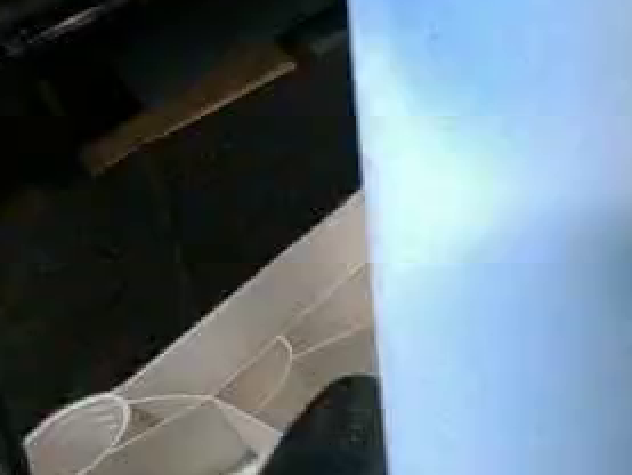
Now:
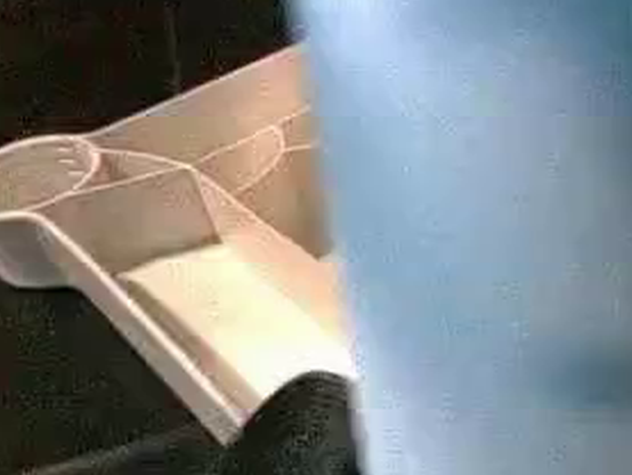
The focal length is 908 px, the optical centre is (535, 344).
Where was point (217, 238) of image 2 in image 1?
[249, 457]
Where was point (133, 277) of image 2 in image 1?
out of view
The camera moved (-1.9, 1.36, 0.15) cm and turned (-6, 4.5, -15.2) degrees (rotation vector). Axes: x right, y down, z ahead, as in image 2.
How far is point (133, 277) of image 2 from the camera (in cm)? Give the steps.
In image 1: out of view, so can't triangulate
Depth: about 32.1 cm
